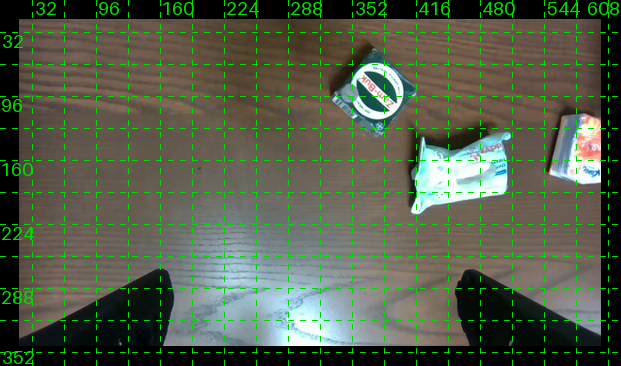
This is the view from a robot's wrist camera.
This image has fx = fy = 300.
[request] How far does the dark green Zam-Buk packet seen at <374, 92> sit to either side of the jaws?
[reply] 6.2 centimetres right, more or less.
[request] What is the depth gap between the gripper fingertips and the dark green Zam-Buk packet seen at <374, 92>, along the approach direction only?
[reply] 23.6 centimetres ahead.
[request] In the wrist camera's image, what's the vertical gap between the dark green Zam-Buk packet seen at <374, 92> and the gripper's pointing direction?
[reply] You need 2.4 centimetres up.
